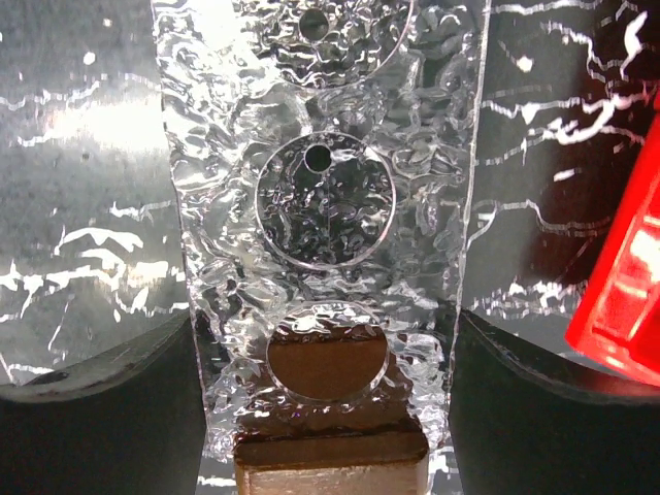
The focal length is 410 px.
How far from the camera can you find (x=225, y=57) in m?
0.094

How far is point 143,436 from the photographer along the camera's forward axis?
0.082 metres

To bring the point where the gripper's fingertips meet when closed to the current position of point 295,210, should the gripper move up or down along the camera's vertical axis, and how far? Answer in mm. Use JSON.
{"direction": "up", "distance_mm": 30}

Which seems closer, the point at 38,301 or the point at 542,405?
the point at 542,405

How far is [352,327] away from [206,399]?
0.048 m

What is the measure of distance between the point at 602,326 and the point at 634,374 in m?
0.026

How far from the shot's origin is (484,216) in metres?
0.204

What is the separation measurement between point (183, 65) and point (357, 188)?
5.1 cm

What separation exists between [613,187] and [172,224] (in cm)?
22.0

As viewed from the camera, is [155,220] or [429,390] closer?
[429,390]

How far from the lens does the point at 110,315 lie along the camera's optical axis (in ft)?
0.677

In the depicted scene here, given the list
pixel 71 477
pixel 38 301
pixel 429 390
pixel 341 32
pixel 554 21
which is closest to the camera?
pixel 71 477

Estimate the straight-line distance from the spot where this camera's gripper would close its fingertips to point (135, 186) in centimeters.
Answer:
10.2

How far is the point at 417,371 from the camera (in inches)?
4.60

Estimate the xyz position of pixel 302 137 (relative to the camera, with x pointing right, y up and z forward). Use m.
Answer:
(-0.008, 0.028, 0.100)

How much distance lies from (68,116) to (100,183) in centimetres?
2.9

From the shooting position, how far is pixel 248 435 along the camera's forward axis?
119 mm

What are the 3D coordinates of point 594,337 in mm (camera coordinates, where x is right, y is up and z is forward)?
(132, -44, 203)

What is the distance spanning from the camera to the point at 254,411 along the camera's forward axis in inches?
4.61

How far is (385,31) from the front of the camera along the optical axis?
95 millimetres

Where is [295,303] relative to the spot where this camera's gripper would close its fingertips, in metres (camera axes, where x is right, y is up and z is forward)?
(-0.009, 0.005, -0.039)

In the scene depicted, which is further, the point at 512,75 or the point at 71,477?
the point at 512,75

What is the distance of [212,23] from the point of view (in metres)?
0.092

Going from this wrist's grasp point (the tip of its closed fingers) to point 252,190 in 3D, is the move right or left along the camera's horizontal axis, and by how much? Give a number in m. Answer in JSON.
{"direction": "left", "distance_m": 0.019}

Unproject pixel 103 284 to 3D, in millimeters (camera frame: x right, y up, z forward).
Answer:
(-114, -16, 198)

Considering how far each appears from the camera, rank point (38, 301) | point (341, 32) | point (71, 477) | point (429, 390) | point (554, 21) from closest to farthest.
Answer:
point (71, 477), point (341, 32), point (429, 390), point (554, 21), point (38, 301)

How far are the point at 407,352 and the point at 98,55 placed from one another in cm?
15.6
